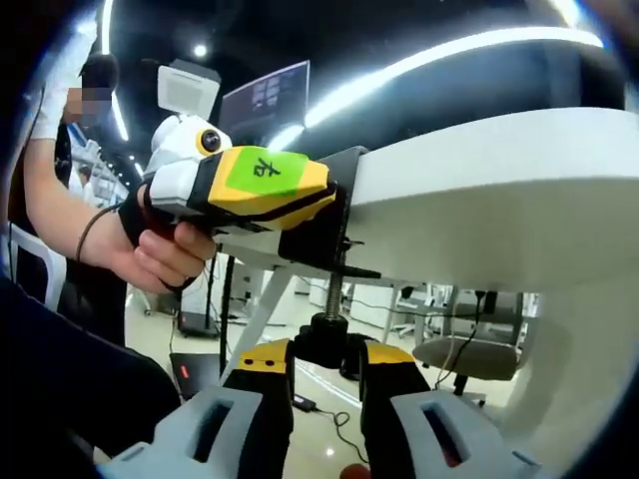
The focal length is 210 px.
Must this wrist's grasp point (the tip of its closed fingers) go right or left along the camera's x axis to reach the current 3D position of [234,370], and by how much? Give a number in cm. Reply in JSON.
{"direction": "left", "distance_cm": 5.0}

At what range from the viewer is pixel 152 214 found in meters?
0.107

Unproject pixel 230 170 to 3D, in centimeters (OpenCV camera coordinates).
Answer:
(-4.0, -2.8, 7.6)

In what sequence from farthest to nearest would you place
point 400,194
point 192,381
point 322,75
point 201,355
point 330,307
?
1. point 322,75
2. point 201,355
3. point 192,381
4. point 330,307
5. point 400,194

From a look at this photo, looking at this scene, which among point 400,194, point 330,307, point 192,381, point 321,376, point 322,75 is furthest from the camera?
point 322,75

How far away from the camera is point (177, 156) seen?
0.376 ft

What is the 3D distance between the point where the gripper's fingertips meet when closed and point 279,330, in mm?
2419

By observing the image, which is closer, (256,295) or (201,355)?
(201,355)

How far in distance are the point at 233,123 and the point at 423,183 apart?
121.5 centimetres

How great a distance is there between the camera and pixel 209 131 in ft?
0.450

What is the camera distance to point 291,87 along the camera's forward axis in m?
0.766

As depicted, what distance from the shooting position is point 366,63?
1765 mm

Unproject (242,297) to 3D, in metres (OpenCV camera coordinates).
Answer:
(-0.976, 0.650, 2.157)

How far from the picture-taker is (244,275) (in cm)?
217.9

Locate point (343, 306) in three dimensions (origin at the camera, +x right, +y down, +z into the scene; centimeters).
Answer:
(27.1, 124.2, 376.8)

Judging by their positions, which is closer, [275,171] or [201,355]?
[275,171]

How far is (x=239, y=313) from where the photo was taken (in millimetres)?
2140

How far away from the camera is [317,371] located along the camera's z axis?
133.8cm

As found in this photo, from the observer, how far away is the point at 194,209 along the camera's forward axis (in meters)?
0.087

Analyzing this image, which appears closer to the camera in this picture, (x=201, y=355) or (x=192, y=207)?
(x=192, y=207)

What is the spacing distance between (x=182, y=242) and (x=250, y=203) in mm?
67

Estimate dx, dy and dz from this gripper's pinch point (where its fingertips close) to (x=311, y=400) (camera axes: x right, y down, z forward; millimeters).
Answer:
(-106, 778, 729)

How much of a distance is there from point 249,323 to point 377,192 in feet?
2.284

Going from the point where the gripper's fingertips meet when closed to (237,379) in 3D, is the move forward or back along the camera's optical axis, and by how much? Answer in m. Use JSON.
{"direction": "back", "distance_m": 0.065}

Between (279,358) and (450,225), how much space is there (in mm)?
94

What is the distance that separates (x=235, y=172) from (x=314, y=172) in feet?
0.105
